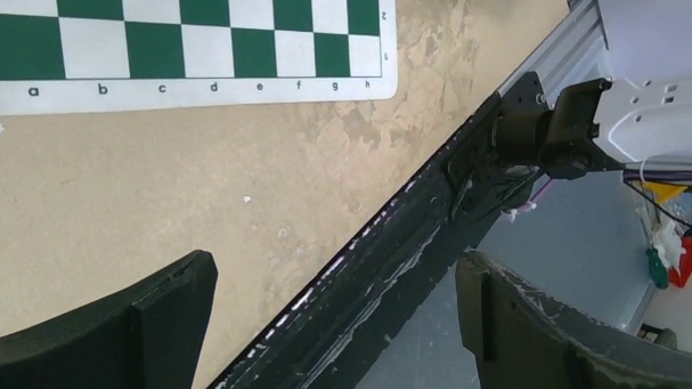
the board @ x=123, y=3 lateral offset from the fingertips: 15 cm to the left
